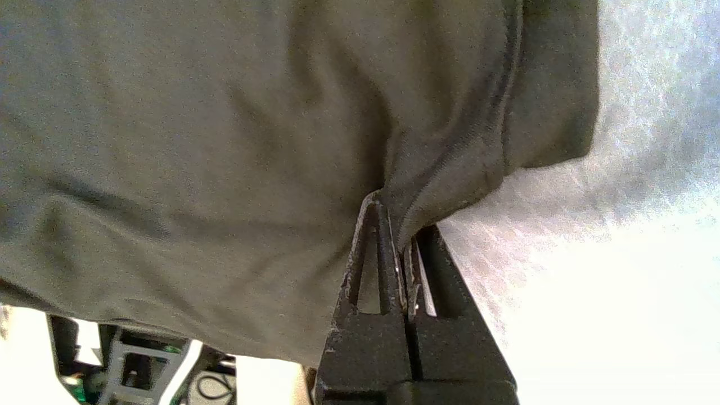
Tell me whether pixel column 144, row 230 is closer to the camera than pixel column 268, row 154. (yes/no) No
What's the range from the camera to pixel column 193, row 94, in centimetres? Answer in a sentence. It's 14.8 cm away.
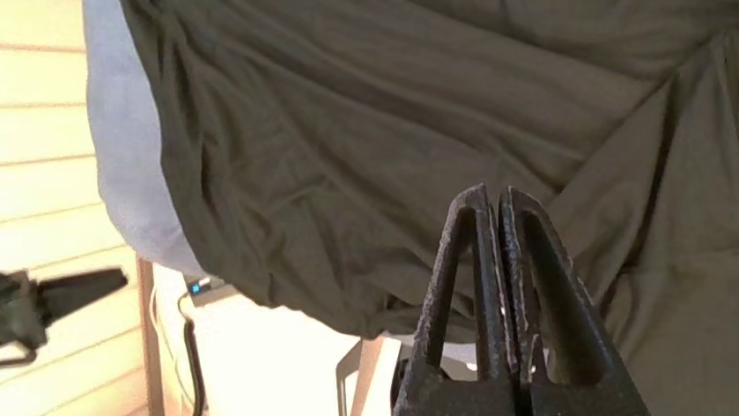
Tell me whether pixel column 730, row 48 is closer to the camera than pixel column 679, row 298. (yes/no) Yes
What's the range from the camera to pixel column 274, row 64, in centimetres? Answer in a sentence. It's 52.4 cm away.
